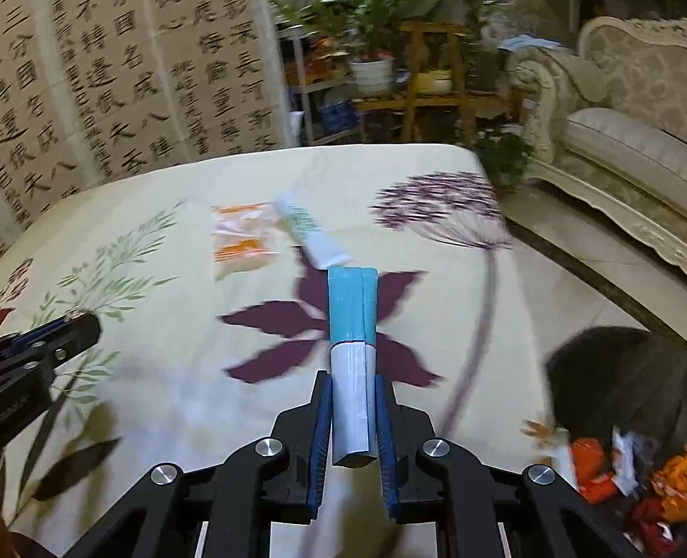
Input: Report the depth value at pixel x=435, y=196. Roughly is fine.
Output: I'd say 29 centimeters.
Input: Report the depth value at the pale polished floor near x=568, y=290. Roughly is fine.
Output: I'd say 99 centimeters.
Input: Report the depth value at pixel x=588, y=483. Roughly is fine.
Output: I'd say 20 centimeters.
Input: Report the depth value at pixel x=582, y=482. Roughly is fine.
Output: I'd say 20 centimeters.
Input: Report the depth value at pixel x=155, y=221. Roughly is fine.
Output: I'd say 33 centimeters.
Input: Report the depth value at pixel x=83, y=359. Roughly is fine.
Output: I'd say 20 centimeters.
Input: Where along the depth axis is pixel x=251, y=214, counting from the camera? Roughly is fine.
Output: Roughly 31 centimeters.
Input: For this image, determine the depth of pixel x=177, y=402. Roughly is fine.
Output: Pixel x=177, y=402 sits about 17 centimeters away.
